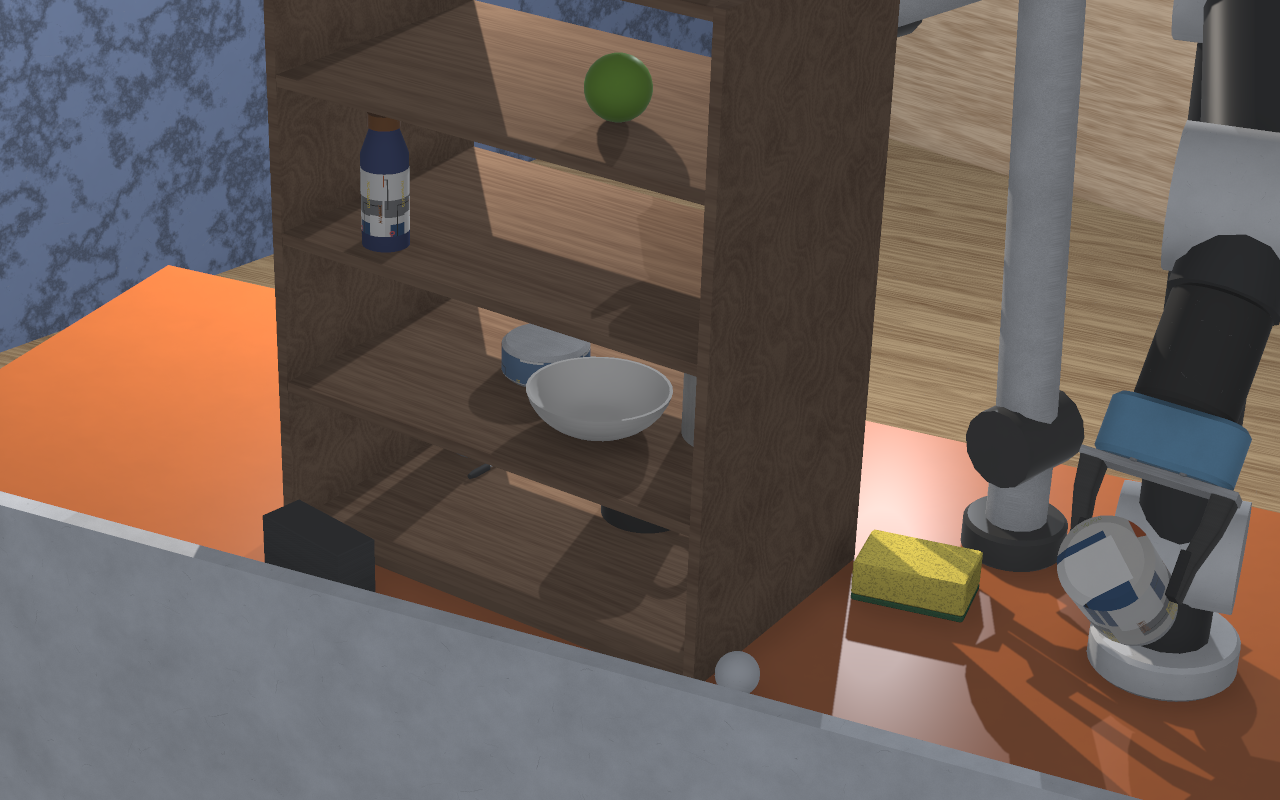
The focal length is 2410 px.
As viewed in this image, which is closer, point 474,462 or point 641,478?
point 641,478

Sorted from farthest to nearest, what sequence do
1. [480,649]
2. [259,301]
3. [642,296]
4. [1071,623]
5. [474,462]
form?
[259,301] > [474,462] > [1071,623] > [642,296] > [480,649]

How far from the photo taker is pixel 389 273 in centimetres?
215.6

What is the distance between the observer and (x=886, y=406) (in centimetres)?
458.6

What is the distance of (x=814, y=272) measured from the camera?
210.1 centimetres

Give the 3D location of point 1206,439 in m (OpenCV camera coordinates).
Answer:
(0.367, 0.026, 1.562)

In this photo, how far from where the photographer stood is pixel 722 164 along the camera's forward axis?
75.30 inches

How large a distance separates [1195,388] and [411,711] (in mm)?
741

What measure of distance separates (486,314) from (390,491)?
0.203 meters

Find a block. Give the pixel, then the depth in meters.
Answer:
[318, 545], 2.222 meters

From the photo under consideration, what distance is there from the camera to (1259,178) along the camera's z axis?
5.148 feet

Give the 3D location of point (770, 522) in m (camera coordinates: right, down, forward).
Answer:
(0.117, 0.110, 2.166)

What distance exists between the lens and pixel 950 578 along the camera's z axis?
7.340ft

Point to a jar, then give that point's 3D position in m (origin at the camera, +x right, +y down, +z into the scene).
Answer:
(1117,580), at (0.299, 0.113, 1.507)

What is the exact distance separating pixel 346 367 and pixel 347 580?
0.714 feet

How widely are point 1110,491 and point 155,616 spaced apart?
3.273 ft

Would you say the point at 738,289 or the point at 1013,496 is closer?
the point at 738,289

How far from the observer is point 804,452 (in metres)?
2.185

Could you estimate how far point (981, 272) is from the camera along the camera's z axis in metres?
5.177
